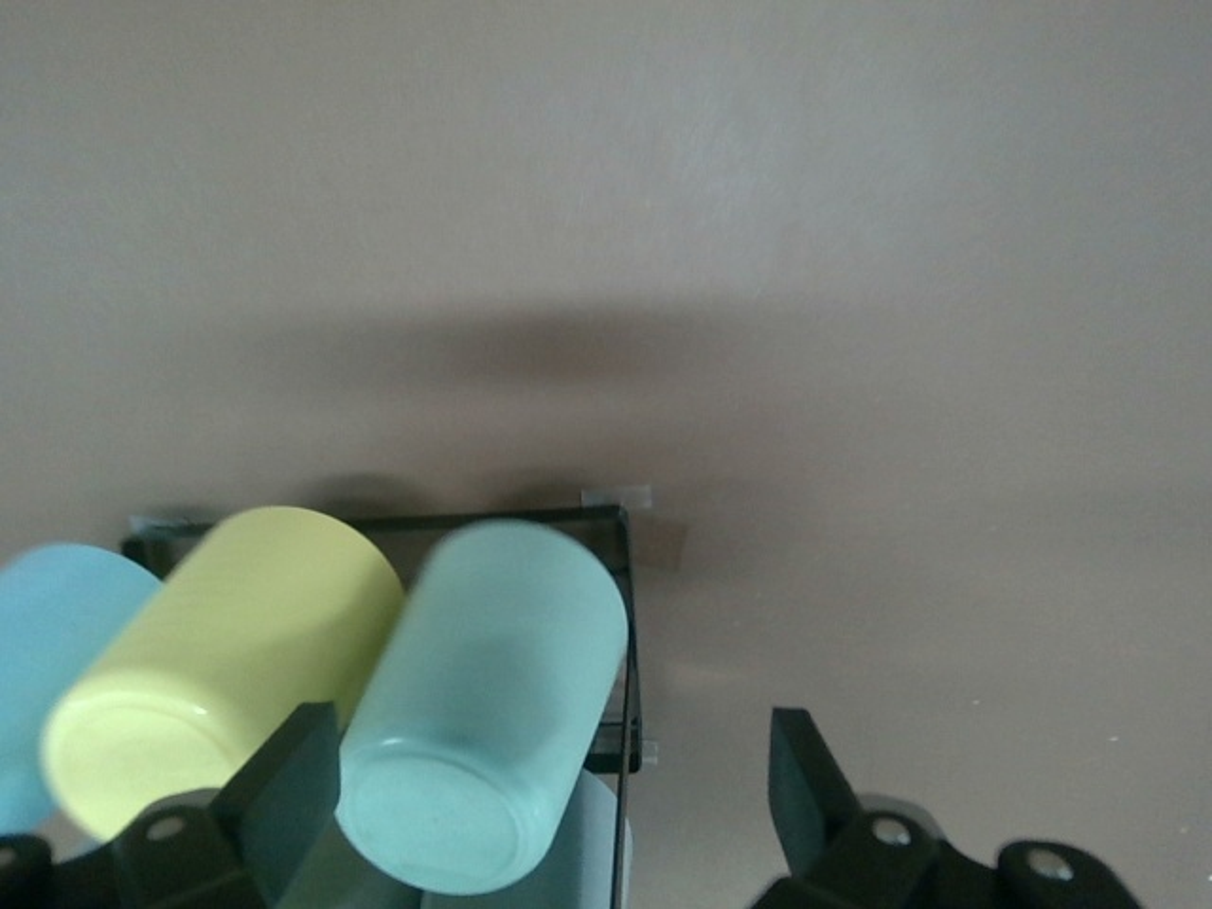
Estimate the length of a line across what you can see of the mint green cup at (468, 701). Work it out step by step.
Physical span ~ 5.9 cm
Edge pixels: (378, 665), (587, 750)
Apparent span = sqrt((587 - 378)**2 + (750 - 665)**2) = 226 px
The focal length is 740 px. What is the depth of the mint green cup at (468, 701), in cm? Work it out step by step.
Distance = focal length * physical span / apparent span = 740 * 5.9 / 226 = 19.3 cm
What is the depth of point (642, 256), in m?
0.29
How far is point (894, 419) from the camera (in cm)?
30.6
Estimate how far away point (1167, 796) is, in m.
0.35
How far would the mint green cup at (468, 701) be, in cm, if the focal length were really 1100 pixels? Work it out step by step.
Distance = focal length * physical span / apparent span = 1100 * 5.9 / 226 = 28.7 cm
